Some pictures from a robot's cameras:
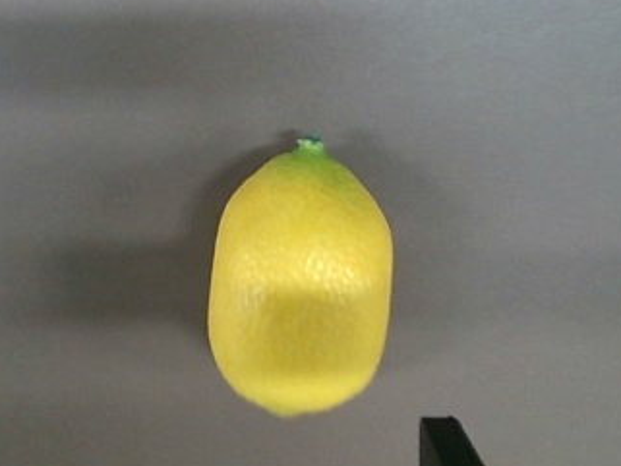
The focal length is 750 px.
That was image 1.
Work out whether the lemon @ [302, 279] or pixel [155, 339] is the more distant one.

Pixel [155, 339]

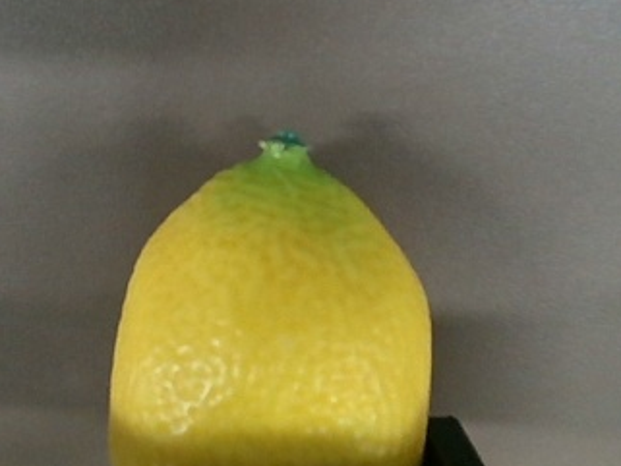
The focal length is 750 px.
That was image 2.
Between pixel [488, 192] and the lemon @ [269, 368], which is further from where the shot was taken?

Pixel [488, 192]

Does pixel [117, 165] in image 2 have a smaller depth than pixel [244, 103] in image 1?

Yep

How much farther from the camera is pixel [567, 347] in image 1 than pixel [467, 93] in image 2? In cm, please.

14.4 centimetres

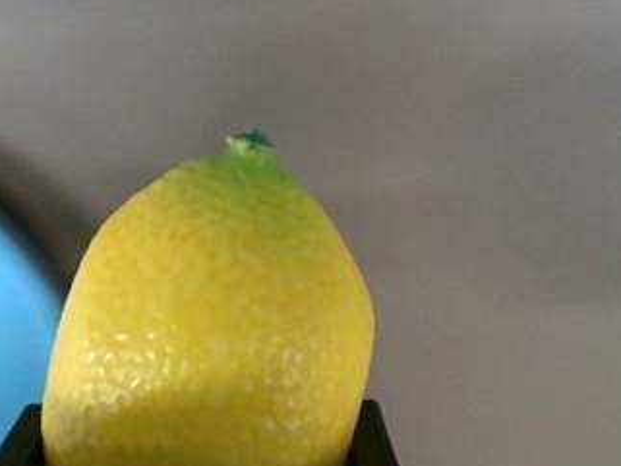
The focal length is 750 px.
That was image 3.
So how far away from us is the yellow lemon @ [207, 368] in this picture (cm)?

12.2 centimetres

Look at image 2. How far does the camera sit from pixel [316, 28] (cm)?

15.5 centimetres

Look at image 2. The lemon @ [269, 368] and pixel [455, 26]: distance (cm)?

8.0 centimetres

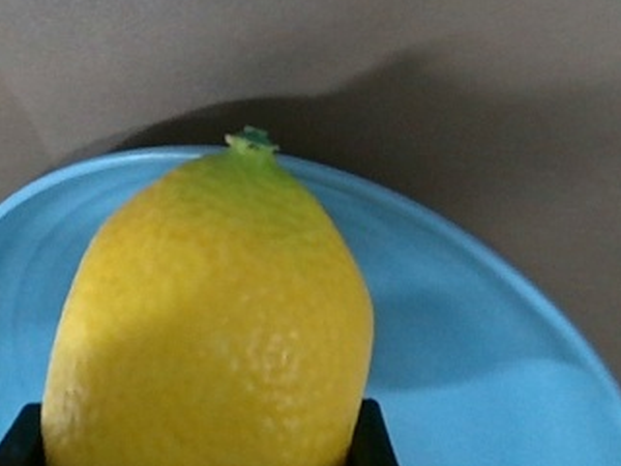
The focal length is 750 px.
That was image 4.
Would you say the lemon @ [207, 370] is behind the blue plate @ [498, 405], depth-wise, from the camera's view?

Nope

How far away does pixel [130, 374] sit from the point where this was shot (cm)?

12.2 centimetres

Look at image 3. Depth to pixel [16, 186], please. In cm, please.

29.0 centimetres

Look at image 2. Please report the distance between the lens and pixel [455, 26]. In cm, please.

15.4 centimetres

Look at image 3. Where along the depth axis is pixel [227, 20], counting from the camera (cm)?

24.5 centimetres

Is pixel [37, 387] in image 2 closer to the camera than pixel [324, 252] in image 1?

Yep

